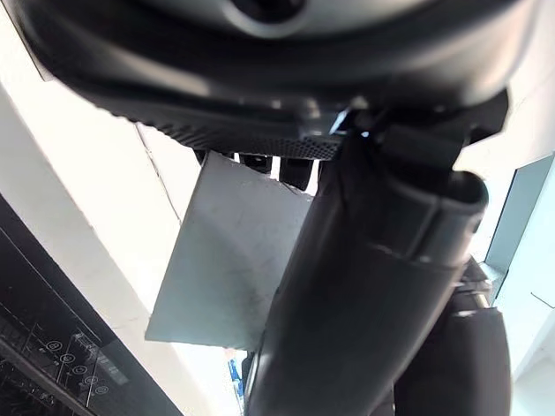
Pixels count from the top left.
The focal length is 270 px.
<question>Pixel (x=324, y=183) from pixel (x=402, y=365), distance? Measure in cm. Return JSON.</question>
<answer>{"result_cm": 4.5}</answer>
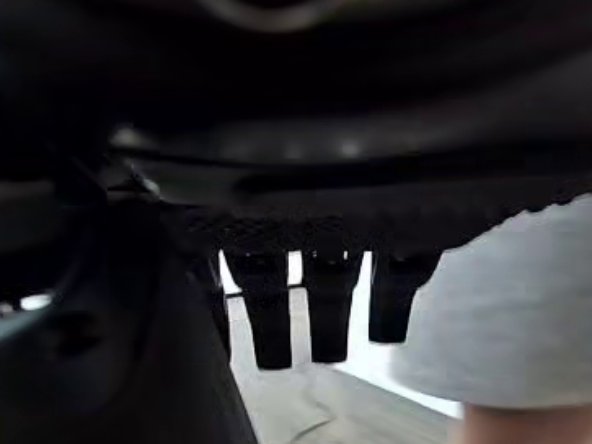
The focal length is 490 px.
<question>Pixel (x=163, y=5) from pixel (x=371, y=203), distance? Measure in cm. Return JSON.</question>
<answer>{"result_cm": 3.3}</answer>
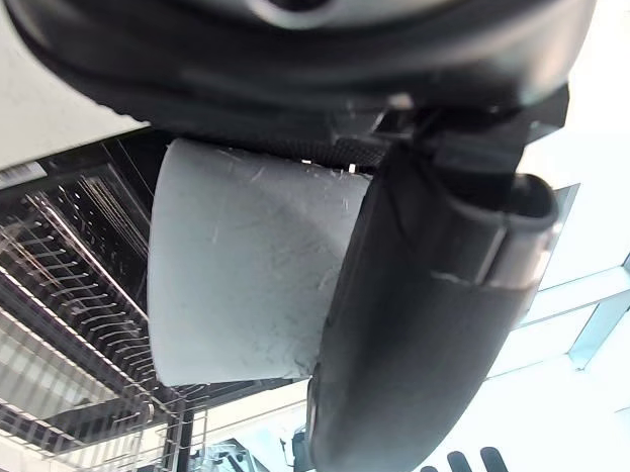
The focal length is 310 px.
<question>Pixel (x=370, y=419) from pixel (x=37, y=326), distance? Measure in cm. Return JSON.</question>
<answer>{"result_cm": 63.8}</answer>
